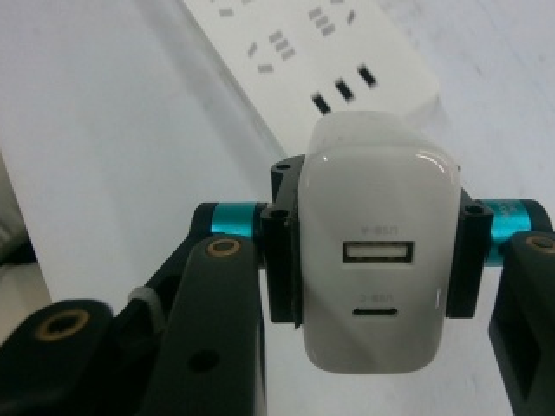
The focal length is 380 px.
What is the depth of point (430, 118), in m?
0.219
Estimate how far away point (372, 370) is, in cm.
9.5
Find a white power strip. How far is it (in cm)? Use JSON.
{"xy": [319, 58], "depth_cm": 19.6}
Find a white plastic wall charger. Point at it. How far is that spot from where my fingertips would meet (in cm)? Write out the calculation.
Where the fingertips would meet: at (360, 229), depth ≈ 11.2 cm
White plastic wall charger: at (378, 186), depth ≈ 7.9 cm
Ahead = object depth - fingertip depth = 7.9 - 11.2 = -3.3 cm
Right of the fingertips ≈ 0.1 cm
Down from the fingertips ≈ -1.1 cm
Straight-line distance = √(ahead² + right² + down²) = √((-3.3)² + 0.1² + (-1.1)²) = 3.5 cm
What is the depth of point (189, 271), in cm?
7.0
